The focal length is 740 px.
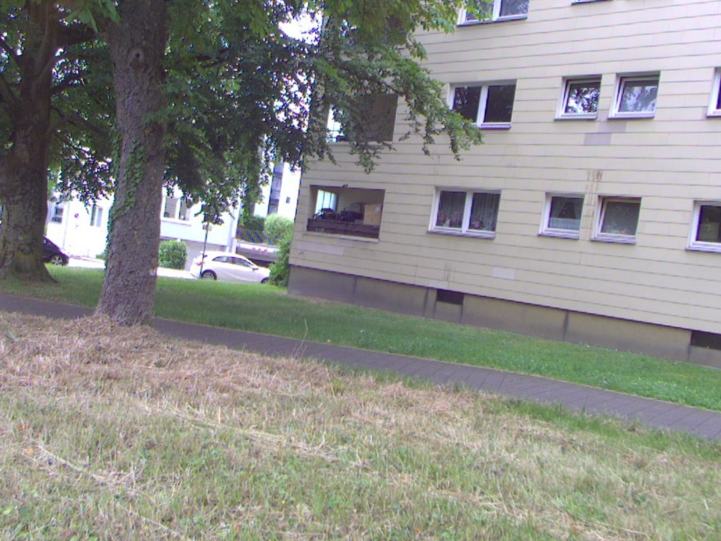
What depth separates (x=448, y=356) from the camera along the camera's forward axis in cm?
1132

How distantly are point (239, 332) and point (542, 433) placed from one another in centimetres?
661

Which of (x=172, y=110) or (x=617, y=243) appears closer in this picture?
(x=172, y=110)

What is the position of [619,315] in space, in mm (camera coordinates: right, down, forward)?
(5575, 949, 16505)

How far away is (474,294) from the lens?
61.3 feet

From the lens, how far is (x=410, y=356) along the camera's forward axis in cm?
1130

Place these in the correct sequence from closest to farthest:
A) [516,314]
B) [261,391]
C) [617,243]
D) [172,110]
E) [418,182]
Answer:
[261,391]
[172,110]
[617,243]
[516,314]
[418,182]

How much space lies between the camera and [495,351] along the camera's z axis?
1306cm

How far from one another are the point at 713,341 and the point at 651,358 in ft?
5.06

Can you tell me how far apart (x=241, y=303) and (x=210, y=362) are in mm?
11077

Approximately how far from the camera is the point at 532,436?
235 inches

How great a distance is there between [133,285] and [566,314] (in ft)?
39.0

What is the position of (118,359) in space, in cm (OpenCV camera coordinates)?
(-221, 78, 657)

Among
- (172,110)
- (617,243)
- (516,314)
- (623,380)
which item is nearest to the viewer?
(172,110)

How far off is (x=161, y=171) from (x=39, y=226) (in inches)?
342

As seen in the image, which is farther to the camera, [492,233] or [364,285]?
[364,285]

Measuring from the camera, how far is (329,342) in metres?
11.7

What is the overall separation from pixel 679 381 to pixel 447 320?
732 cm

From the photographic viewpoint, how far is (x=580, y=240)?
17135 millimetres

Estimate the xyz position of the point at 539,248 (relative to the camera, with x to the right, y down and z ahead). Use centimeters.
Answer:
(417, -50, 1773)

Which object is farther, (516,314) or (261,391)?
(516,314)

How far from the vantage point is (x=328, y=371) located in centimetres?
764

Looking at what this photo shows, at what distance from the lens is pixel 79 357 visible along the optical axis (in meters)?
6.47
